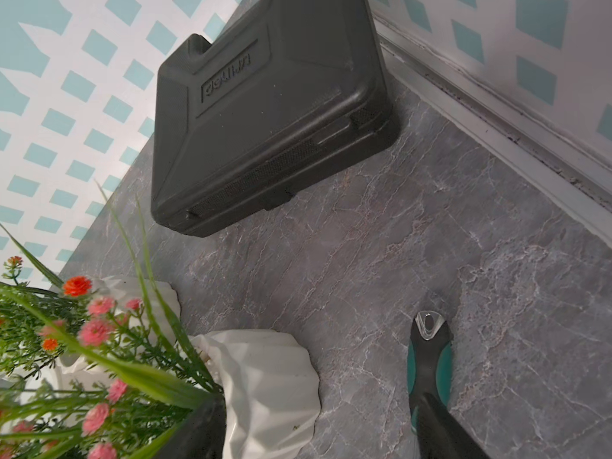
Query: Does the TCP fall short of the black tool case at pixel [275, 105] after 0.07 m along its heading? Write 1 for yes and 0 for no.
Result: 1
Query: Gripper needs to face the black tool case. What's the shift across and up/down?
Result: It needs 0.035 m to the left and 0.082 m up.
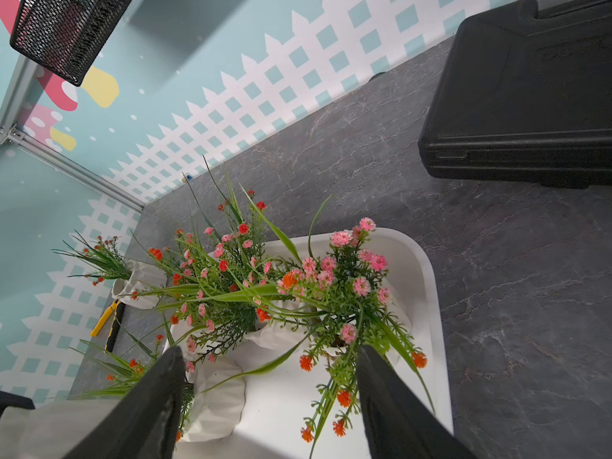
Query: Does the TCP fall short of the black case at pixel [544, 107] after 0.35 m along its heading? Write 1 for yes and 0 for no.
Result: 0
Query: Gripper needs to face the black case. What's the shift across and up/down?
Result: It needs 0.230 m to the right and 0.064 m up.
